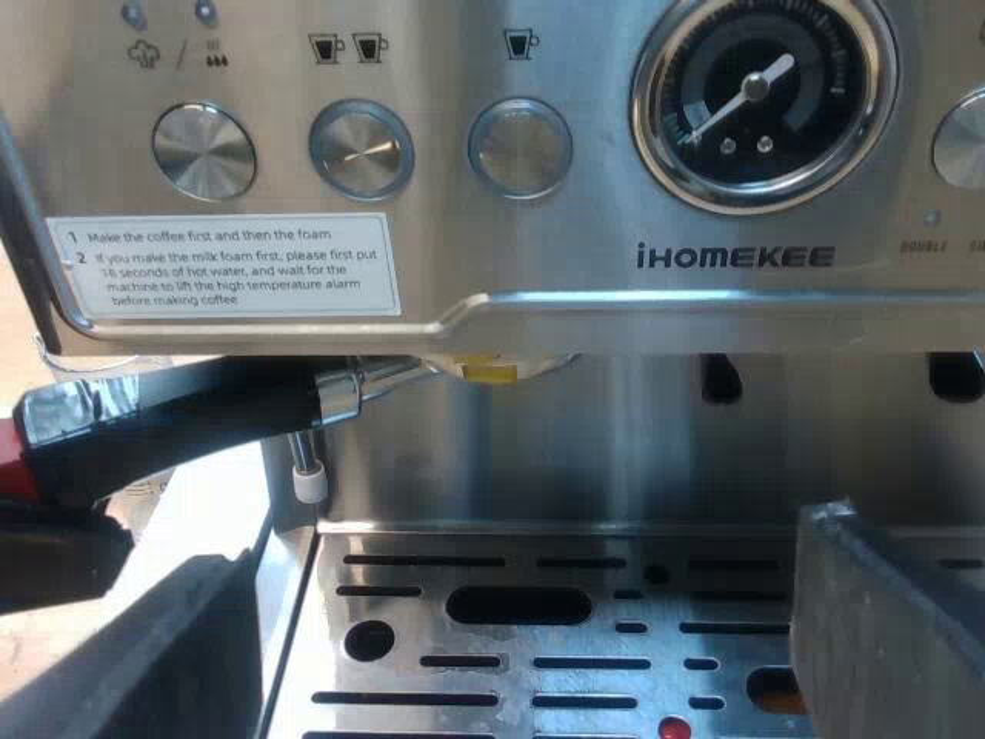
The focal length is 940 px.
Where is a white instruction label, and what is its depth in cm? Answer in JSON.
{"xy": [231, 267], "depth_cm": 19.9}
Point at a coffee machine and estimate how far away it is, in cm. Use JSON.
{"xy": [510, 317], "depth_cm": 20.4}
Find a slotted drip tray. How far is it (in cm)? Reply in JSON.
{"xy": [510, 558], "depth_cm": 38.6}
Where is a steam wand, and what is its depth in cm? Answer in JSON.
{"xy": [308, 462], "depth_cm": 37.6}
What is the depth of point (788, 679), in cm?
33.8
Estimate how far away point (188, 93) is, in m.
0.176
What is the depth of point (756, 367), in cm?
34.6
